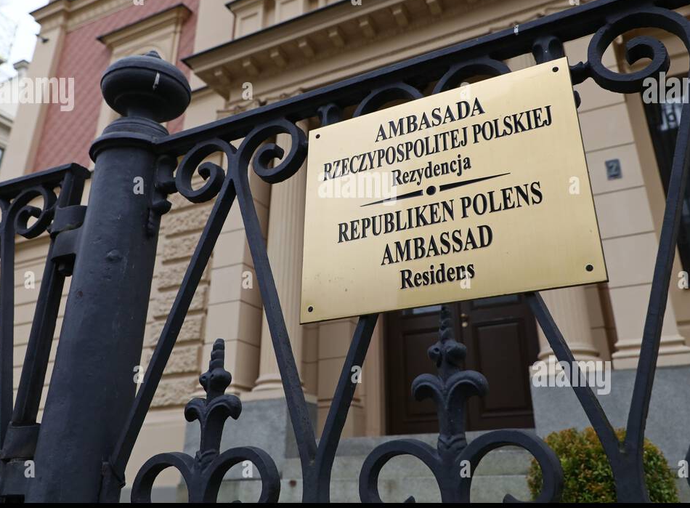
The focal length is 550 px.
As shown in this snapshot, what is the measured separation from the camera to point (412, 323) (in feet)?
24.2

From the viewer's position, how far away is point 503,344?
6.49m

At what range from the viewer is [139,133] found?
65.9 inches

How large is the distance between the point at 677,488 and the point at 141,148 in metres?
4.06

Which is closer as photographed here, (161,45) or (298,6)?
(298,6)

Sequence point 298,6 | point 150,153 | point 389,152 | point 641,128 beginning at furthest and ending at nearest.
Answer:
point 298,6, point 641,128, point 150,153, point 389,152

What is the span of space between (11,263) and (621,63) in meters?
6.12

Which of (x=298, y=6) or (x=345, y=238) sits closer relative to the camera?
(x=345, y=238)

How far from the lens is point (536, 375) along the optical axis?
181 inches

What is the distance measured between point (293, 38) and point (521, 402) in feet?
17.5

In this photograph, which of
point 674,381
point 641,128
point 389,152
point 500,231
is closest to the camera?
point 500,231

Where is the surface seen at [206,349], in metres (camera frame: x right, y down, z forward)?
(-1.72, 1.19, 6.97)

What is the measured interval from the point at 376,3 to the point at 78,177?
5836 millimetres

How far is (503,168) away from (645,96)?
24.4 inches

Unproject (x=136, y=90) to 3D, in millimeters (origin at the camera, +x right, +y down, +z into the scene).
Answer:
(-659, -519, 1727)

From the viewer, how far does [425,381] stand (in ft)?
3.49

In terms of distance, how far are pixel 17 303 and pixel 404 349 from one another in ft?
22.8

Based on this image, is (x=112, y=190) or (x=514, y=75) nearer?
(x=514, y=75)

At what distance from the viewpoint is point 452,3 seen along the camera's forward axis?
21.3ft

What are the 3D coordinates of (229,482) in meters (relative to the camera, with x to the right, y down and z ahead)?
(-1.15, 2.29, 5.71)

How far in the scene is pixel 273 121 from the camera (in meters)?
1.48

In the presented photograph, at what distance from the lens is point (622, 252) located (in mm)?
4967

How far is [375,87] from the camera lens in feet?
4.57
